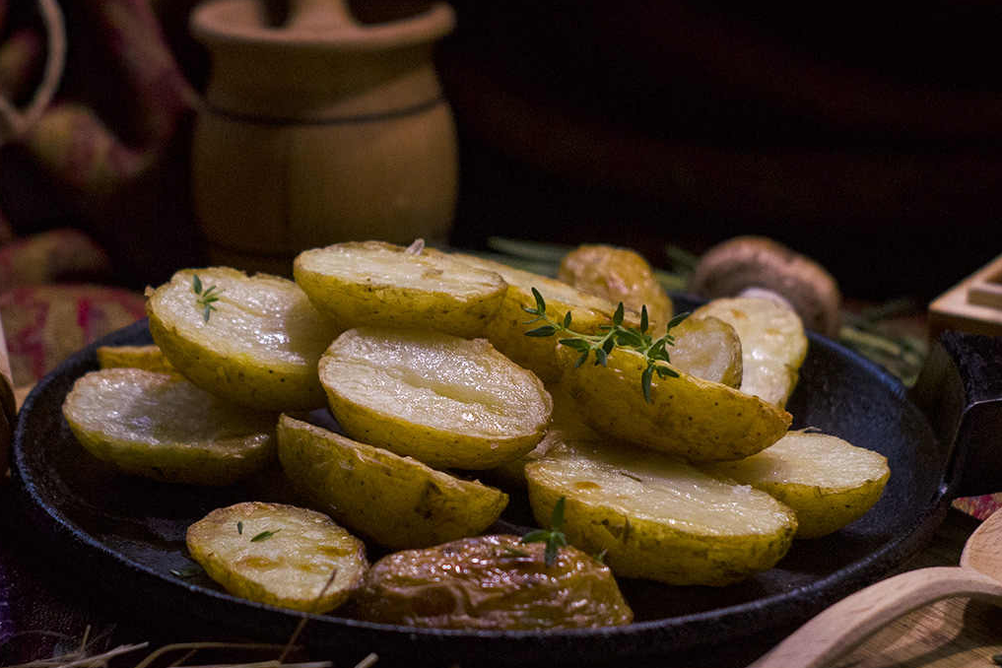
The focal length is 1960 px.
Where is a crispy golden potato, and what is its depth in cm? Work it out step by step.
Pixel: (492, 589)
Edges: (360, 589), (621, 593)
Apparent size = sqrt((621 - 360)^2 + (593 - 589)^2) = 261 px
True size ≈ 5.6 cm
Depth = focal length * true size / apparent size = 1960 * 5.6 / 261 = 42.1 cm
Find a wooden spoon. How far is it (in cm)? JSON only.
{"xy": [999, 564], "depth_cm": 47.0}
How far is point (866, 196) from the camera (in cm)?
72.1
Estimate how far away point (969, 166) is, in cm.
70.3
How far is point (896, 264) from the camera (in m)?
0.738
